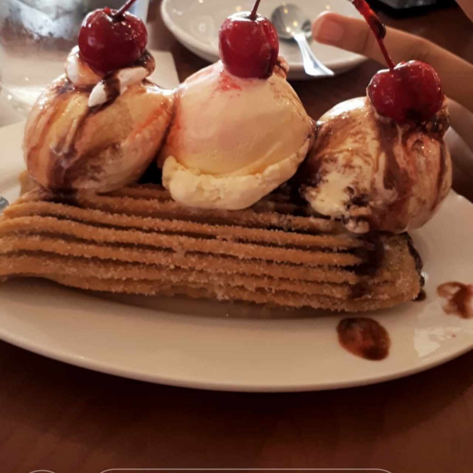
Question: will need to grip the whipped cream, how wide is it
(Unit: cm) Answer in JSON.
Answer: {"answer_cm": 2.9}

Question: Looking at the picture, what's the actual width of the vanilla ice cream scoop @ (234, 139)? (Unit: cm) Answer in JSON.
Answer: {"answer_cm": 5.7}

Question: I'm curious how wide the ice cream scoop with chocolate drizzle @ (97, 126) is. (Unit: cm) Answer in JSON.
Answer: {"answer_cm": 5.4}

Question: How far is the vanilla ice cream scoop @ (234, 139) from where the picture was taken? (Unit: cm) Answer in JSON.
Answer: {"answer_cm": 27.1}

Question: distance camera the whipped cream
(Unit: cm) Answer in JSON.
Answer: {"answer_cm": 26.5}

